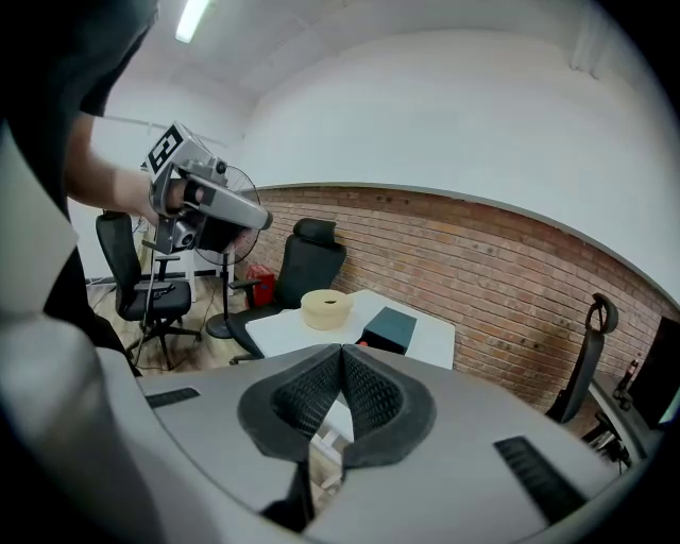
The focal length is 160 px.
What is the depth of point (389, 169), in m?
0.88
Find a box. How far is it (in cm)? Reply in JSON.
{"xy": [388, 328], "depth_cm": 53.3}
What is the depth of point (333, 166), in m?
1.10
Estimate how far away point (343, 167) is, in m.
1.05
